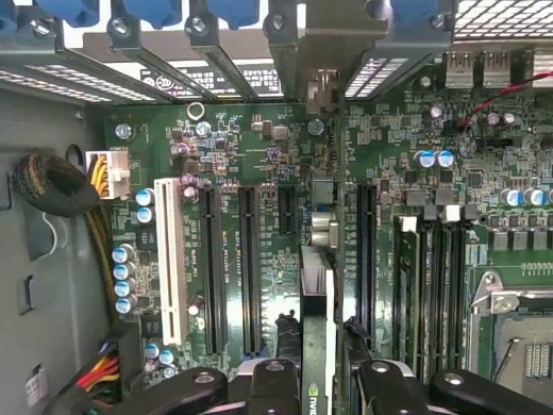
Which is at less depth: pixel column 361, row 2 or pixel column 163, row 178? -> Pixel column 361, row 2
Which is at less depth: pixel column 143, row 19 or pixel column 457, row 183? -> Pixel column 143, row 19
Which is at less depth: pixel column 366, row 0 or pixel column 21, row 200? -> Pixel column 366, row 0
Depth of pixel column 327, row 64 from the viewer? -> Around 0.14 meters
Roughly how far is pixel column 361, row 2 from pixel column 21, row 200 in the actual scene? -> Around 0.15 meters
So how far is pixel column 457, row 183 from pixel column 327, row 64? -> Around 0.12 meters
